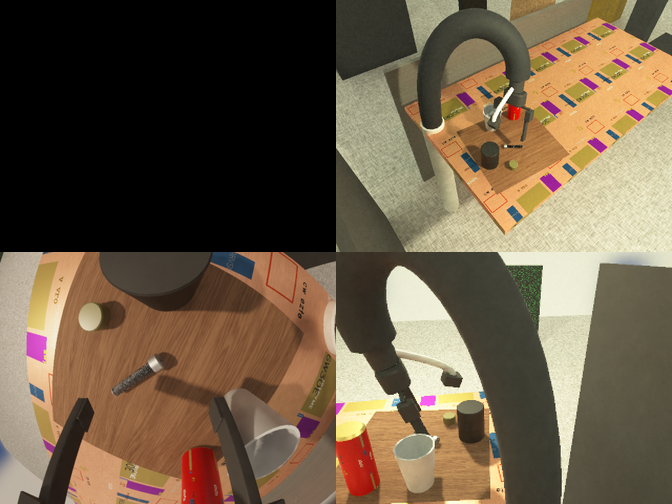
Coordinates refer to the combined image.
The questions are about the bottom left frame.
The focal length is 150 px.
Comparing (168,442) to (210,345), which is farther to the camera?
(168,442)

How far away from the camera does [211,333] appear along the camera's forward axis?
146 mm

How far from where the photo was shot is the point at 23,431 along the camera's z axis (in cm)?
147.7

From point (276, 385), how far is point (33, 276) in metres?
1.78

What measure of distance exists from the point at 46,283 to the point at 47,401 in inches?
7.85

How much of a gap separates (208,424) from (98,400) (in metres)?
0.15

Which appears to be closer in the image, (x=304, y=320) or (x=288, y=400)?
(x=304, y=320)

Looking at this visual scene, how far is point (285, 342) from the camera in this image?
13.9 centimetres

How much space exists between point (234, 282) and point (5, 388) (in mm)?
2729

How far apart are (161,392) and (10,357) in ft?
6.91

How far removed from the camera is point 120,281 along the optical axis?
0.06 meters

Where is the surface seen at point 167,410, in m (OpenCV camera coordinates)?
(0.000, 0.041, 0.182)

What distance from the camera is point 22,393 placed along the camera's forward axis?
1.18 meters

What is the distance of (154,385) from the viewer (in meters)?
0.17

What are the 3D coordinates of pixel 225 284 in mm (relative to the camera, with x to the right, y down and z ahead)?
(62, -99, 125)

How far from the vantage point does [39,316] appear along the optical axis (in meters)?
0.15

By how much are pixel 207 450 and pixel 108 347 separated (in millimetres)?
192

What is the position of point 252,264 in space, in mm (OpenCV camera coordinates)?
(97, -128, 112)

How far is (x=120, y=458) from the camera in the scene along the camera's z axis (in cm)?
22.7

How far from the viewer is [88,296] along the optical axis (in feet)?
0.45
